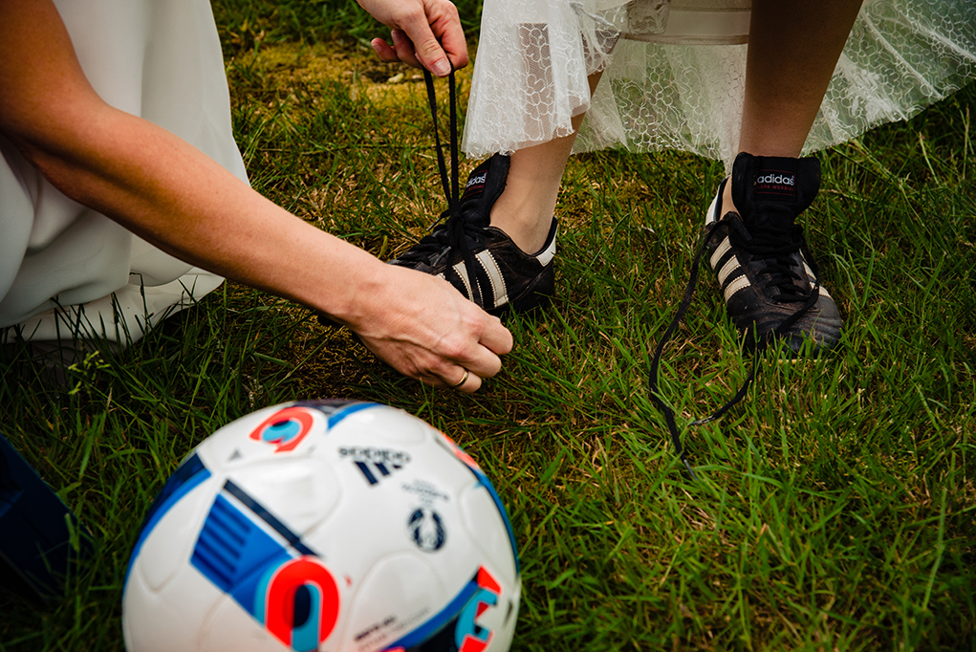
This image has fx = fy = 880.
**Question:** From where this photo was taken, how far away is the point at [97, 59] in centimeters?
**Answer:** About 62.3cm.

**Question:** farther from camera: the shoe with white stripes at pixel [772, 254] or the point at [401, 210]?
**Answer:** The point at [401, 210].

**Question:** How far into the scene is the shoe tongue at pixel [773, 188], counting from the camera in centimeters?
**Answer:** About 74.4cm.

